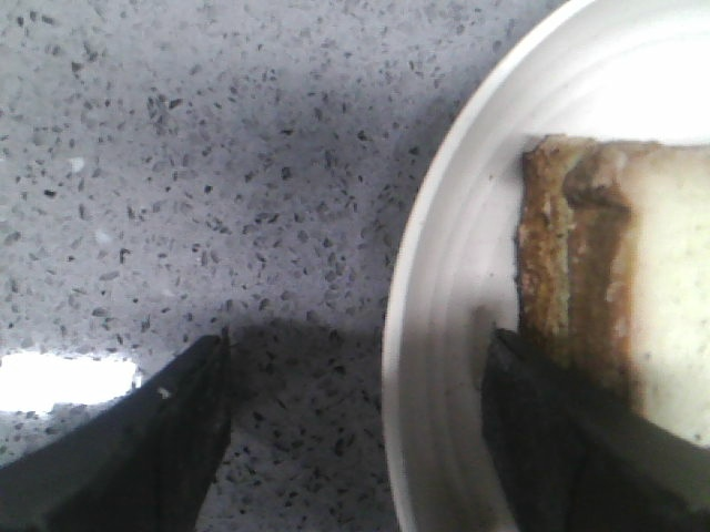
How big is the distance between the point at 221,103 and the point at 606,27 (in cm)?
9.0

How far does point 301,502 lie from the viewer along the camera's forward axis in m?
0.126

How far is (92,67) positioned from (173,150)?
26mm

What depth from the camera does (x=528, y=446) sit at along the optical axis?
3.69 inches

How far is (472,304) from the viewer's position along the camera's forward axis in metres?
0.131

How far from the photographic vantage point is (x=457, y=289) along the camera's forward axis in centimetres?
12.9

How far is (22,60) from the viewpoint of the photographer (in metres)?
0.123

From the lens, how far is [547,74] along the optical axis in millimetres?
123

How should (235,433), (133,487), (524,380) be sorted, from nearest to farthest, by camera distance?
1. (133,487)
2. (524,380)
3. (235,433)

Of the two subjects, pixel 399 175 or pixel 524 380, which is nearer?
pixel 524 380

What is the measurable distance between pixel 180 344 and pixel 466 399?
6.7cm

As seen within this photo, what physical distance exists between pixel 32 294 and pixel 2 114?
4.0 cm

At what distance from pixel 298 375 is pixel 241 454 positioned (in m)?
0.022

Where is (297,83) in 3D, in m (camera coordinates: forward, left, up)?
(0.132, 0.014, 0.038)

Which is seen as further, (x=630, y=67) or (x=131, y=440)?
(x=630, y=67)

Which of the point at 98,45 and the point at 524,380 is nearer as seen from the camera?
the point at 524,380

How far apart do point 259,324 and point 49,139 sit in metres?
0.062

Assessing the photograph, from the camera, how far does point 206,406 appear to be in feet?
0.325

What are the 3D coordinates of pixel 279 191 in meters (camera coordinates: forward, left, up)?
(0.129, 0.018, 0.012)

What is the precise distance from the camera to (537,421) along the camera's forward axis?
0.091 meters

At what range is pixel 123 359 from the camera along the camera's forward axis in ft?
0.399

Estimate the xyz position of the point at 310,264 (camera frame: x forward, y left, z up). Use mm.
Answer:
(129, 11, -5)

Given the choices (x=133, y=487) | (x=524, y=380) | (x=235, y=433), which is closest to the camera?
(x=133, y=487)
